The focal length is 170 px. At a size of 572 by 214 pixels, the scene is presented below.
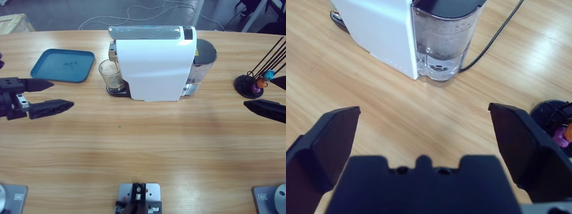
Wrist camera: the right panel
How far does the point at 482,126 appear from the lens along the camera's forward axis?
0.33m

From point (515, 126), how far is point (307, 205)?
0.346 feet

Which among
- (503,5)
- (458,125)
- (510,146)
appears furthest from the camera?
(503,5)

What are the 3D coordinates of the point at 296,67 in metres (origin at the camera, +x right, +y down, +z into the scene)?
(-0.291, -0.088, 0.378)

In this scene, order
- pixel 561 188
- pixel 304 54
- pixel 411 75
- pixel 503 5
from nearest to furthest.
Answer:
1. pixel 561 188
2. pixel 411 75
3. pixel 304 54
4. pixel 503 5

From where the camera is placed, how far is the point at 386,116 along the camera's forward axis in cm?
33.5

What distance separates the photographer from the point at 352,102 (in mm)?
347

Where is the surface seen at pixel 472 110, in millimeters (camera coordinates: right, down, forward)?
(85, 7, 340)

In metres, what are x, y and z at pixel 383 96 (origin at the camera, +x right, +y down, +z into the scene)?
(-0.091, -0.021, 0.352)

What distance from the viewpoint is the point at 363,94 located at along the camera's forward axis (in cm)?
35.3

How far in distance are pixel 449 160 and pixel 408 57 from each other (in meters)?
0.19

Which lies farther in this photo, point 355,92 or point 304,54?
point 304,54

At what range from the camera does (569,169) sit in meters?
0.06

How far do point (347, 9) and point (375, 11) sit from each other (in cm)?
7.9

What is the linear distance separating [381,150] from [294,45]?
1.087ft

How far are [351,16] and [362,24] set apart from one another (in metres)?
0.03

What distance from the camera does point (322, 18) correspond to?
43.2 centimetres

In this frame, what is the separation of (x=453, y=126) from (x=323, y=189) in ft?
0.87

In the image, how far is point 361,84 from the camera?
0.36m

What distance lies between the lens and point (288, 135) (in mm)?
320

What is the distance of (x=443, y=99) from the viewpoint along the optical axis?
0.35 meters
